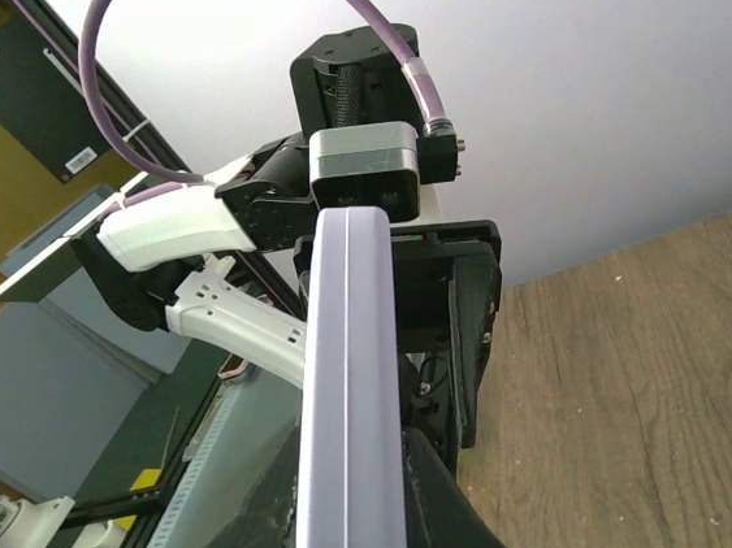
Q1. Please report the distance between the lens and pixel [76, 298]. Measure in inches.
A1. About 128 inches.

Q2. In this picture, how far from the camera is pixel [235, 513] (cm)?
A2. Pixel [235, 513] sits about 6 centimeters away.

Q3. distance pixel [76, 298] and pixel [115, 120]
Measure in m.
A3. I get 2.97 meters.

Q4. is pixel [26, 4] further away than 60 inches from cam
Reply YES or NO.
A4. NO.

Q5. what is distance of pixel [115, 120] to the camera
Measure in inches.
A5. It's about 29 inches away.

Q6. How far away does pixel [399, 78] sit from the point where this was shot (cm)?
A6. It's 26 centimeters away.

